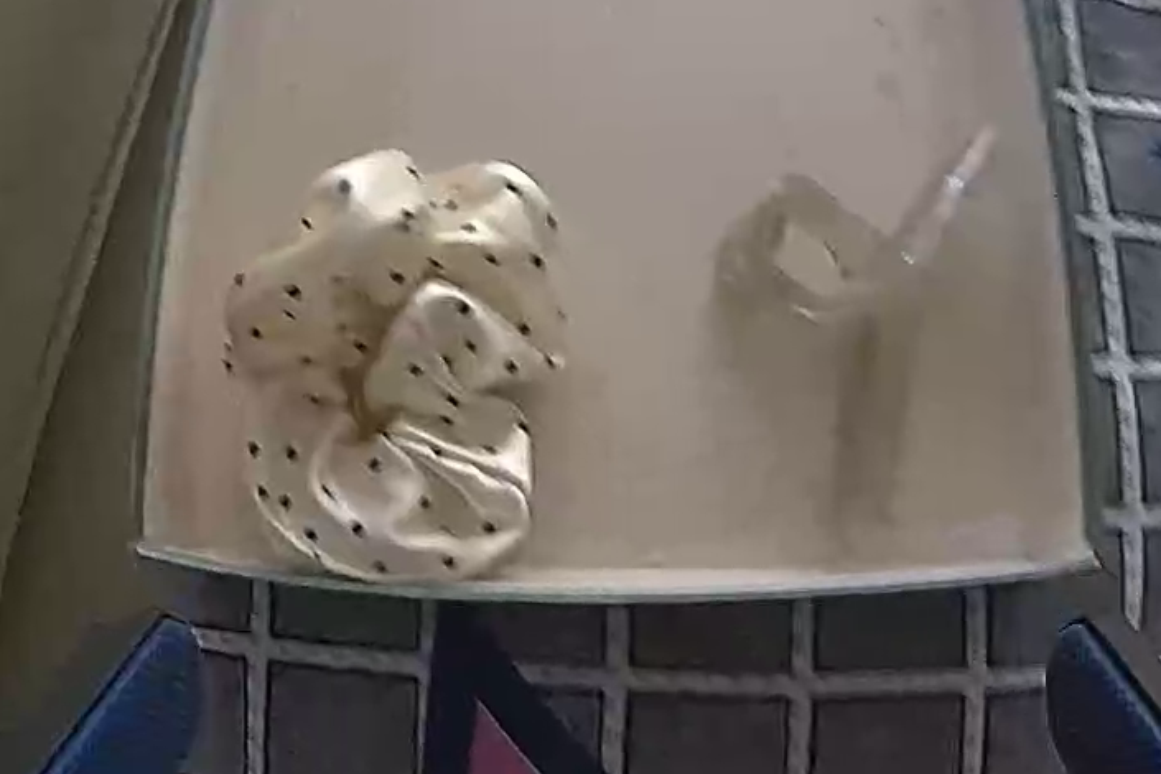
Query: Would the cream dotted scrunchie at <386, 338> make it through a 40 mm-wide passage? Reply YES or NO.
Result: NO
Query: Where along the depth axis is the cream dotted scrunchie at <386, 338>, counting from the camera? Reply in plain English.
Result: The depth of the cream dotted scrunchie at <386, 338> is 213 mm.
